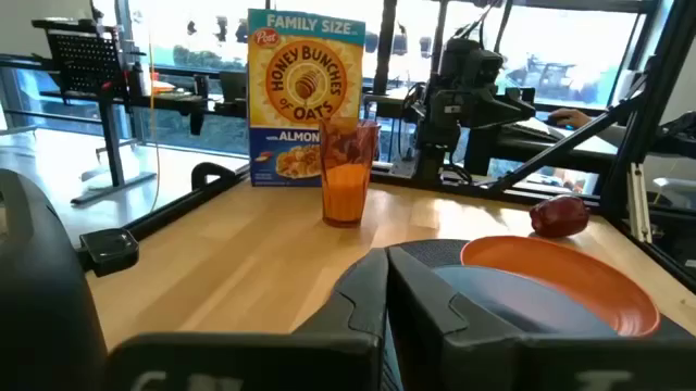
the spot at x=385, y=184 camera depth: 74.8 centimeters.
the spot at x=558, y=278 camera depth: 44.6 centimeters.
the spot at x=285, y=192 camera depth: 64.5 centimeters.
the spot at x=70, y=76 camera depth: 218.3 centimeters.
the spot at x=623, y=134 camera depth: 66.5 centimeters.
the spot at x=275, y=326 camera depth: 32.8 centimeters.
